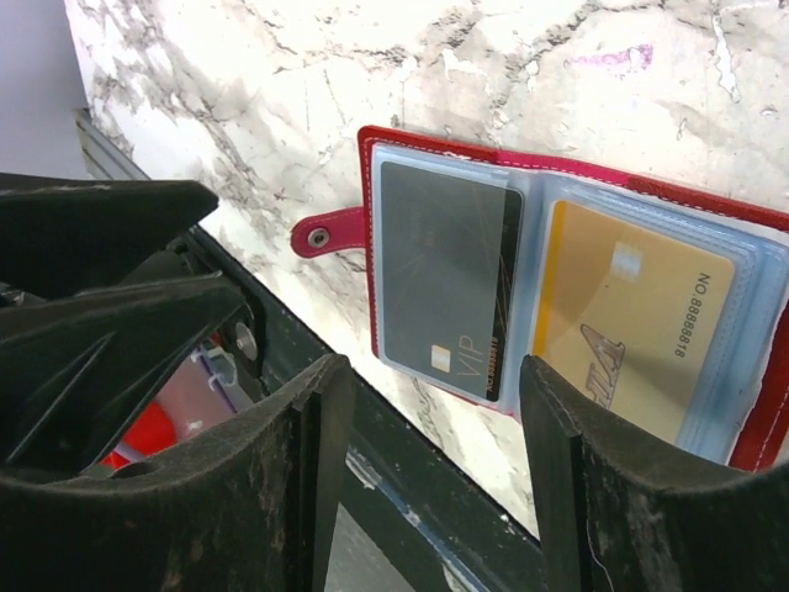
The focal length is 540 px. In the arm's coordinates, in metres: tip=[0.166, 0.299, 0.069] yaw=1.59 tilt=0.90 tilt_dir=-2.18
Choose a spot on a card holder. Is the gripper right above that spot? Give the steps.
Card holder: pixel (528, 247)
Going straight down, the gripper lands at: (535, 318)
Error right in the picture ≈ -0.003 m
Error up in the picture ≈ 0.024 m
Picture right, in the arm's axes = (cos(yaw), sin(yaw)) = (cos(1.59), sin(1.59)) = (-0.019, 1.000)
Picture up, in the arm's axes = (-sin(yaw), cos(yaw)) = (-1.000, -0.019)
Move = error right × picture right + error up × picture up = -0.003 × (-0.019, 1.000) + 0.024 × (-1.000, -0.019) = (-0.024, -0.003) m
Target = tip + move = (0.166, 0.299) + (-0.024, -0.003) = (0.142, 0.296) m
Distance to move = √((-0.024)² + (-0.003)²) = 0.024 m
Lined up (within 0.02 m)? 0.024 ≥ 0.02, so no
